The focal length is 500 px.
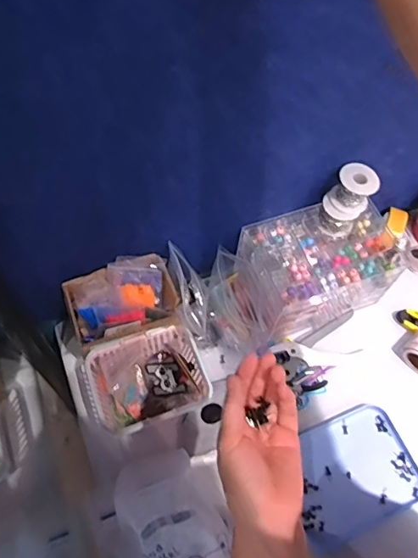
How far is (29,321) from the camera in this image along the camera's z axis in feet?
2.396

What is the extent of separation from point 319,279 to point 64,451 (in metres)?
0.655

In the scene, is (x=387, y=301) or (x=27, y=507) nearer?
(x=27, y=507)

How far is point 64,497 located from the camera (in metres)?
0.706

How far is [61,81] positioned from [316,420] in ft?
1.957

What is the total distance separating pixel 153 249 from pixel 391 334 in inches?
17.04

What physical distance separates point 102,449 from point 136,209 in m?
0.360

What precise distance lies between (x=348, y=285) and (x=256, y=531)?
0.427 m

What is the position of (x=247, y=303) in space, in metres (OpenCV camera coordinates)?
(0.061, 0.038, 0.803)

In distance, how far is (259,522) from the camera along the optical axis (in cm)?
39.9

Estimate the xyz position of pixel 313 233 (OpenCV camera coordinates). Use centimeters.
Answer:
(16.2, -7.0, 78.1)

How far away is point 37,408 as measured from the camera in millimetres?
761

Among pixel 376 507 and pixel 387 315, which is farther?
pixel 387 315

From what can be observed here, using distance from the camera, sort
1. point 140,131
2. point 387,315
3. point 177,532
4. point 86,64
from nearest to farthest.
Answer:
point 86,64 → point 140,131 → point 177,532 → point 387,315

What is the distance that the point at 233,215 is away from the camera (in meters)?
0.711

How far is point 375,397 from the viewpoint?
0.791 meters

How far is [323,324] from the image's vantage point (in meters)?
0.817

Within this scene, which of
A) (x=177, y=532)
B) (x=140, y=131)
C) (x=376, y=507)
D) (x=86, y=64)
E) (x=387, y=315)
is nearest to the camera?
(x=86, y=64)

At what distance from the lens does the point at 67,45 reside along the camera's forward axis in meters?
0.379

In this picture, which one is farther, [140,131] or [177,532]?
[177,532]

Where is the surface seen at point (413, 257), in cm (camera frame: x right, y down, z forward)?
(37.4, -4.0, 92.1)

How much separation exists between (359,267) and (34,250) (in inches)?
18.11

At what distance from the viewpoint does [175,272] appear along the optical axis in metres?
0.707
